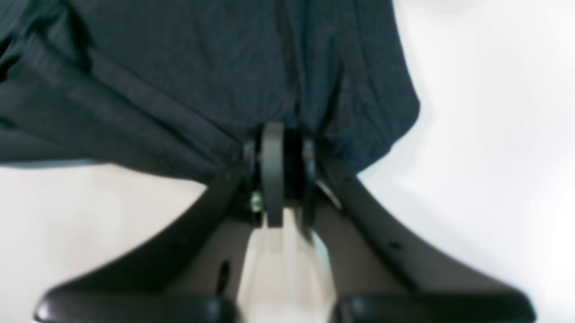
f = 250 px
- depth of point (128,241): 14.0 cm
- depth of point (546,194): 9.3 cm
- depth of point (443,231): 10.1 cm
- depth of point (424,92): 10.7 cm
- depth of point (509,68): 9.9 cm
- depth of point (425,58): 10.8 cm
